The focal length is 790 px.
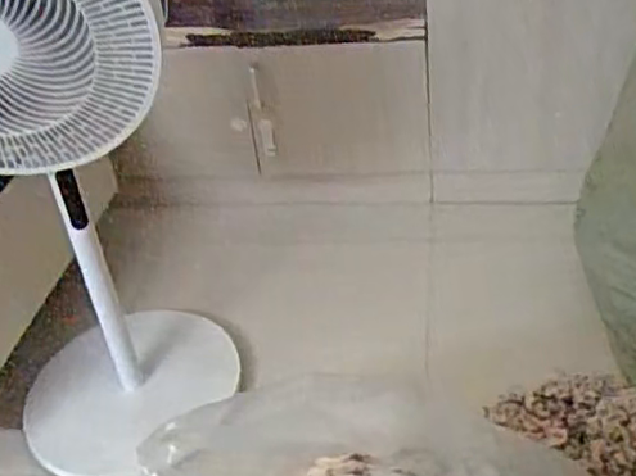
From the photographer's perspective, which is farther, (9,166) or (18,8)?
(9,166)

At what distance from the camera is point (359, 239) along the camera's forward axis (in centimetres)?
173.2

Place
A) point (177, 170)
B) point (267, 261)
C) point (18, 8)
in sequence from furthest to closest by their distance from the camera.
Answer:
point (267, 261) > point (177, 170) > point (18, 8)

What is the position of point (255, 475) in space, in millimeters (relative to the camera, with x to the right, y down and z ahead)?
(-77, 295, 1029)

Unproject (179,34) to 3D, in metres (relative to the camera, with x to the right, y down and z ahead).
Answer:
(-0.252, -0.374, 1.429)

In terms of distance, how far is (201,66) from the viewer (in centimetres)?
141.4

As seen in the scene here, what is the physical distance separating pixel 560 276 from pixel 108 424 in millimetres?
855

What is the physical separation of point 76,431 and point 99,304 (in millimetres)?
255

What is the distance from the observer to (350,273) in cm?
176.7

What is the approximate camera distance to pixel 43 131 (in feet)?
2.97

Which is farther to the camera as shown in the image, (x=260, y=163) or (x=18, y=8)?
(x=260, y=163)

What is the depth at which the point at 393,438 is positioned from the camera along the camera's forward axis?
0.80 m

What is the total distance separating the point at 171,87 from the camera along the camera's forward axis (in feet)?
4.63

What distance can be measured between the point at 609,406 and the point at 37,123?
834 mm

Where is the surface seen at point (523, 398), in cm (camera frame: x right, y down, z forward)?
(31.9, 24.6, 122.7)

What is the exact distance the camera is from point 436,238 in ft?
5.56

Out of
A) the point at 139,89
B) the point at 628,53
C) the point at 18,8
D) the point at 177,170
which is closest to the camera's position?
the point at 18,8

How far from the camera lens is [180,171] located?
162.9 cm

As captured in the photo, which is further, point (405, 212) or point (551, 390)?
point (405, 212)

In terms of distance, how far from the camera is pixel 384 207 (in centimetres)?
170.2

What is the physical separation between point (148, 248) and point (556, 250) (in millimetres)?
872

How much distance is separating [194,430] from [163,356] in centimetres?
53.1

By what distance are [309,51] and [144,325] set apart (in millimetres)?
566
